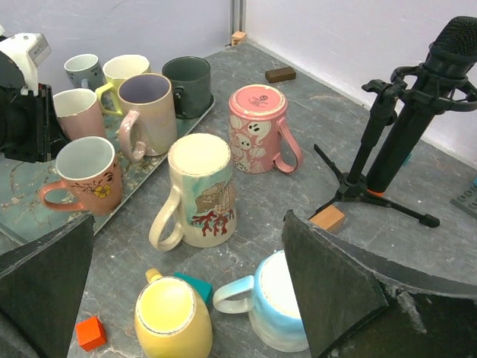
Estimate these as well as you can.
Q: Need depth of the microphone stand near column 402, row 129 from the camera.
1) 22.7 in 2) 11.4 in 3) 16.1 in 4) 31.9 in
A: 3
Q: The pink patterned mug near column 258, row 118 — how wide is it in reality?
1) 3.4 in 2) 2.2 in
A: 1
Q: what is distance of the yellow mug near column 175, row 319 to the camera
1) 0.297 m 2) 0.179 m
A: 1
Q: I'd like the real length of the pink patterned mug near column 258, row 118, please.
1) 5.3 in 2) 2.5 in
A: 1
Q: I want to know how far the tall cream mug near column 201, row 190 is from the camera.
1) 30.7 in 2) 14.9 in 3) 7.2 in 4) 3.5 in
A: 2
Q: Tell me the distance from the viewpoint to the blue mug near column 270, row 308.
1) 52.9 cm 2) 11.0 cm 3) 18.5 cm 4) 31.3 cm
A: 4
